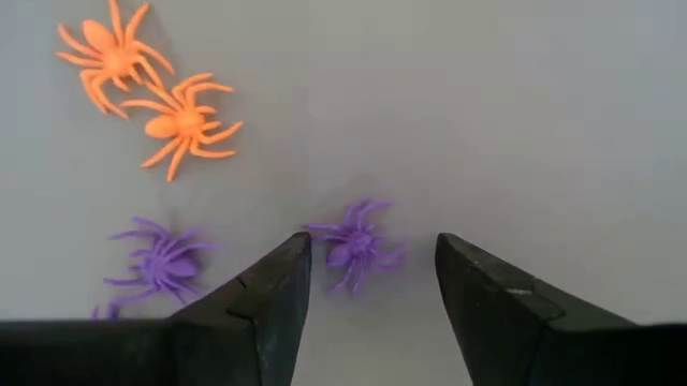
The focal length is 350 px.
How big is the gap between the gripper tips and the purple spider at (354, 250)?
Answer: The fingertips are 0.7cm from the purple spider at (354, 250).
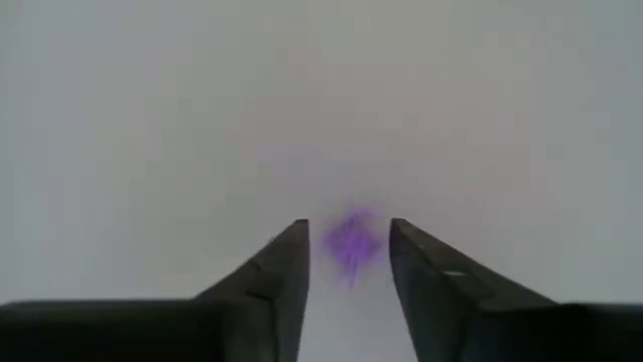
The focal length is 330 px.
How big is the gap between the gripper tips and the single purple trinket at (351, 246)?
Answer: The fingertips are 3.4cm from the single purple trinket at (351, 246).
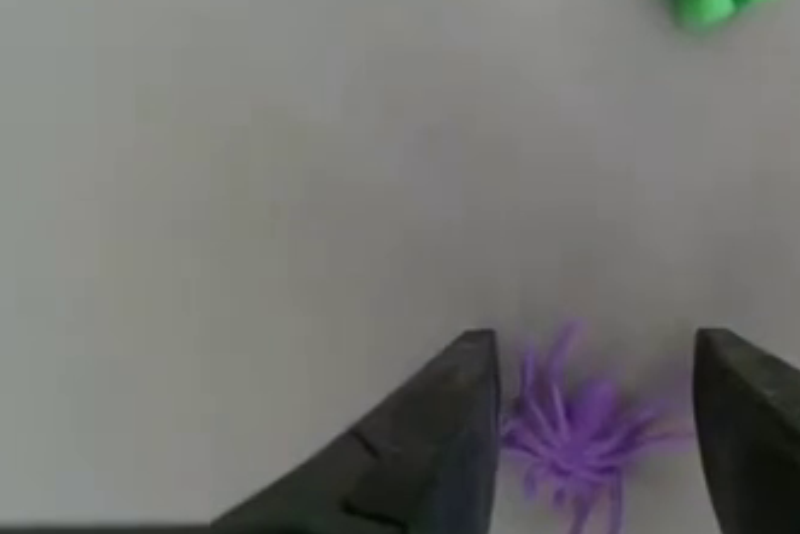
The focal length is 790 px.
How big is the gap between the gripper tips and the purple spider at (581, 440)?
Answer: The fingertips are 1.1cm from the purple spider at (581, 440).
